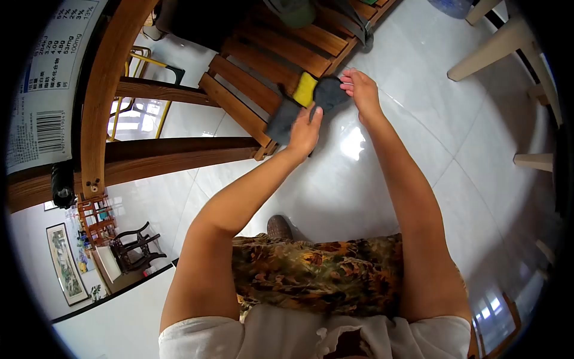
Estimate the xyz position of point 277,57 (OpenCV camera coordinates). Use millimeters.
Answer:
(-29, -328, 468)

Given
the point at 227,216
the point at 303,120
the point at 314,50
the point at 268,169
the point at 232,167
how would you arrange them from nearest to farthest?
1. the point at 227,216
2. the point at 268,169
3. the point at 303,120
4. the point at 314,50
5. the point at 232,167

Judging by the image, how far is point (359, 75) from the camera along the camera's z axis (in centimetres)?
33.4

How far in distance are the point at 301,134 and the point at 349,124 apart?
0.25 metres

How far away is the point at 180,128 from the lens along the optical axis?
0.86 meters

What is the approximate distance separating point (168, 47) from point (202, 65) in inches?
20.46

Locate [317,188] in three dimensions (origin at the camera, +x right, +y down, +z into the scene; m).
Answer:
(0.103, 0.065, 0.619)

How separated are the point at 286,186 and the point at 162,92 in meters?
0.54

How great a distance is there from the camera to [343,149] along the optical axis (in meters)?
0.56

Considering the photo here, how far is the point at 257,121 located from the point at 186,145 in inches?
20.48

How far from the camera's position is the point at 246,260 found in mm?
310

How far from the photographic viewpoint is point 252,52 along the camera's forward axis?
0.50 metres

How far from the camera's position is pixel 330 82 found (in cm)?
42.8

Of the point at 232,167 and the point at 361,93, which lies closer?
the point at 361,93

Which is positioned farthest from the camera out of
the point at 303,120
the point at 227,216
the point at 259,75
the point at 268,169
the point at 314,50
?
the point at 259,75

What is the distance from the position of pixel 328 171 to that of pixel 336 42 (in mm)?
396

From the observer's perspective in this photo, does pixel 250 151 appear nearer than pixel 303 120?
No

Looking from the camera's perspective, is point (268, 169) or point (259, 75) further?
point (259, 75)

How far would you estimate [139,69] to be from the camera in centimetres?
103.7

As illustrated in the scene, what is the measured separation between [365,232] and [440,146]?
392mm

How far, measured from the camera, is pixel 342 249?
34.8 cm

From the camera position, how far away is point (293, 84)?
45.8 centimetres

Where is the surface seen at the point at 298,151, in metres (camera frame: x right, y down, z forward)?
(0.021, -0.035, 0.357)
